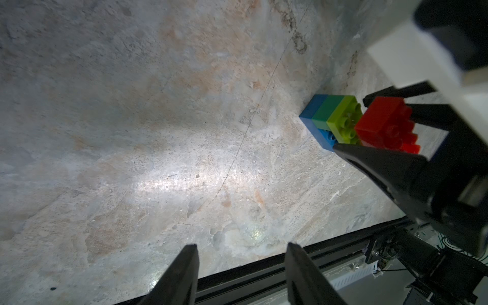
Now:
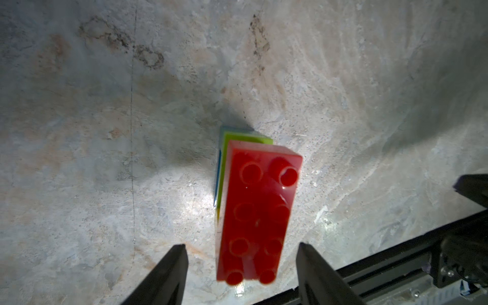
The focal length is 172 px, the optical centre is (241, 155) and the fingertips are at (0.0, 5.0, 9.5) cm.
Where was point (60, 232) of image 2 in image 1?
[176, 150]
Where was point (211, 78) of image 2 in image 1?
[322, 76]
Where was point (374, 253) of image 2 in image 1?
[347, 232]
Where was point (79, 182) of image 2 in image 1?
[213, 112]
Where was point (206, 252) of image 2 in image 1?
[266, 203]
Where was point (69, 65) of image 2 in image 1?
[253, 18]
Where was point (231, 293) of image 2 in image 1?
[266, 243]
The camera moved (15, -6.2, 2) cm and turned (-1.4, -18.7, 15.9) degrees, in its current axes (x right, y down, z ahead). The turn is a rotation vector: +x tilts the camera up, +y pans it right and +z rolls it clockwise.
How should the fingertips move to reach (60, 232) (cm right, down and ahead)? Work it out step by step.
In image 1: (176, 150)
Lens distortion: small
Corrected for the turn = (176, 150) rotated by (1.4, 18.7, -15.9) degrees = (235, 156)
Disparity in x = 235 - 60 = 175 px
Pixels from centre = 235 - 241 = -6 px
Depth = (focal length * move right - pixels from centre * move ahead) / disparity = (172 * 15 - (-6) * 2) / 175 = (2580 - (-12)) / 175 = 2592 / 175 = 14.8 cm
Right of the camera: about -15.6 cm
Down from the camera: about 6.3 cm
Offset = (right, down, depth) - fingertips = (-15.6, 6.3, 14.8) - (0.0, 5.0, 9.5) = (-15.6, 1.3, 5.3) cm
Would the fingertips close on that exact spot? no
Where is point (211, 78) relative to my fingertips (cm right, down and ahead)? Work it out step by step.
In image 1: (322, 76)
Lens distortion: small
Corrected for the turn = (322, 76) rotated by (1.4, 18.7, -15.9) degrees = (372, 20)
Disparity in x = 372 - 211 = 161 px
Pixels from centre = 372 - 241 = 131 px
Depth = (focal length * move right - pixels from centre * move ahead) / disparity = (172 * 15 - 131 * 2) / 161 = (2580 - 262) / 161 = 2318 / 161 = 14.4 cm
Right of the camera: about -2.5 cm
Down from the camera: about -6.1 cm
Offset = (right, down, depth) - fingertips = (-2.5, -6.1, 14.4) - (0.0, 5.0, 9.5) = (-2.5, -11.1, 4.9) cm
Would the fingertips close on that exact spot? no
